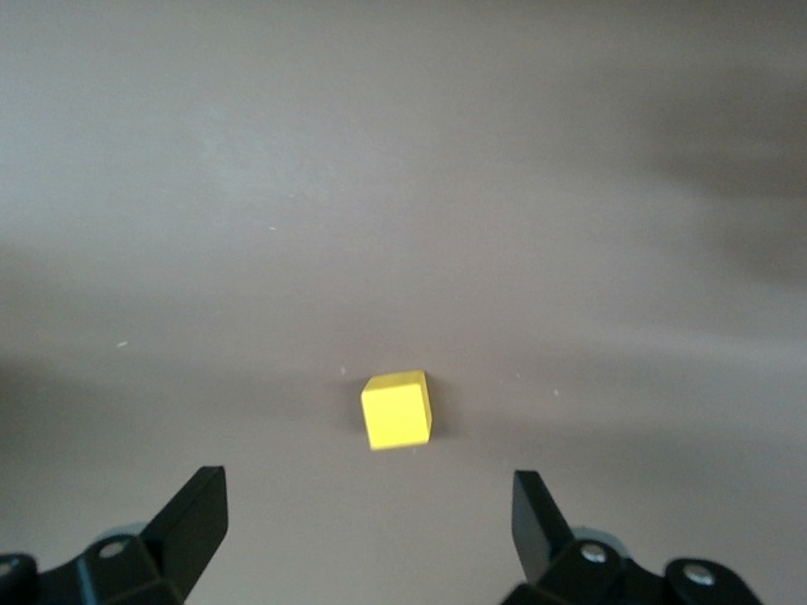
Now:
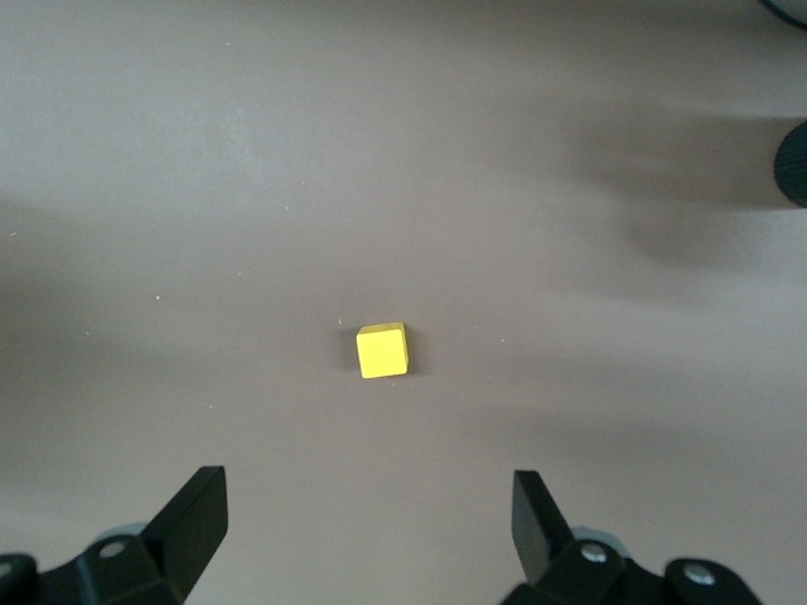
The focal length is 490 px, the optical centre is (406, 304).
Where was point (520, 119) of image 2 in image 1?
[569, 99]
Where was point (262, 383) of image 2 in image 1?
[250, 449]
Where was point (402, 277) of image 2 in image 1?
[421, 313]
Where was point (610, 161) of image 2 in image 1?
[696, 150]
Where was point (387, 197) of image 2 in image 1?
[398, 210]
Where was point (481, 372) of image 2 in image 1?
[528, 434]
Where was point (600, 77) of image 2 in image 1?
[679, 37]
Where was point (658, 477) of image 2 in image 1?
[781, 576]
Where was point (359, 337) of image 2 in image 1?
[366, 394]
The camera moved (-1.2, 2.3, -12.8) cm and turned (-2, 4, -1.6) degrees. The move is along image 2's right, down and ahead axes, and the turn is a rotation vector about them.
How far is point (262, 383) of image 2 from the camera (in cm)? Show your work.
Same point in image 1: (250, 449)
Lens distortion: small
With the camera's turn undone = (250, 449) rotated by (2, -4, 1.6) degrees = (209, 429)
Parallax in x = 209 - 262 = -53 px
Pixels from centre = 209 - 406 = -197 px
Depth = (focal length * move right - pixels from centre * move ahead) / parallax = (490 * (-1.2) - (-197) * (-12.8)) / (-53) = (-588 - 2521.6) / (-53) = -3109.6 / (-53) = 58.7 cm
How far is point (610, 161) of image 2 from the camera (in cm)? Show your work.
Same point in image 1: (696, 150)
Lens distortion: small
With the camera's turn undone = (696, 150) rotated by (2, -4, 1.6) degrees = (659, 145)
Parallax in x = 659 - 610 = 49 px
Pixels from centre = 659 - 406 = 253 px
Depth = (focal length * move right - pixels from centre * move ahead) / parallax = (490 * (-1.2) - 253 * (-12.8)) / 49 = (-588 - (-3238.4)) / 49 = 2650.4 / 49 = 54.1 cm
